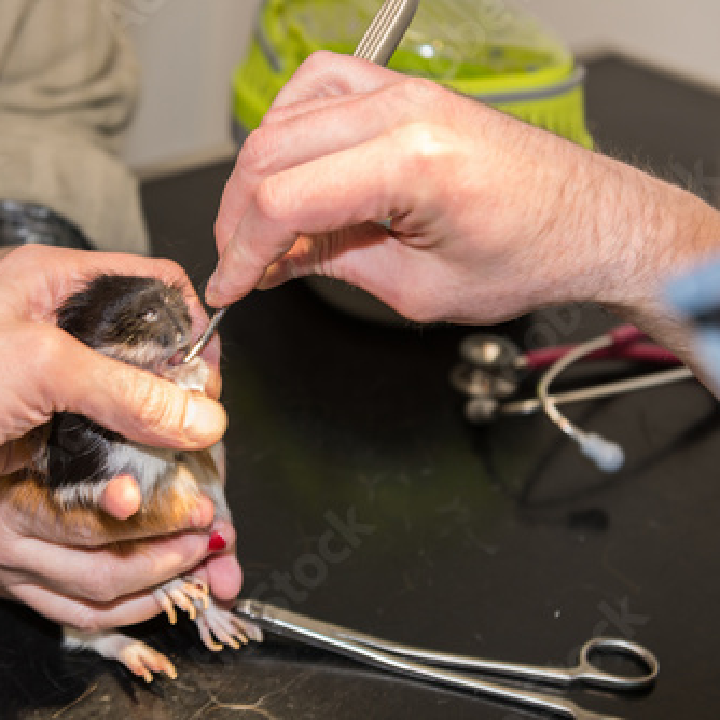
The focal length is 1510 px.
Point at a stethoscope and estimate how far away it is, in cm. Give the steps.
Position in the image: (514, 365)
Opposite edges: (451, 382), (693, 376)
Apparent span = √((693 − 451)² + (382 − 376)²) = 242 px
Real span ≈ 11.0 cm
Distance = focal length × real span ÷ apparent span = 1510 × 11.0 ÷ 242 = 68.6 cm
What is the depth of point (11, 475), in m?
0.562
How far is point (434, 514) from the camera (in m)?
0.636
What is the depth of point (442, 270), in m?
0.535
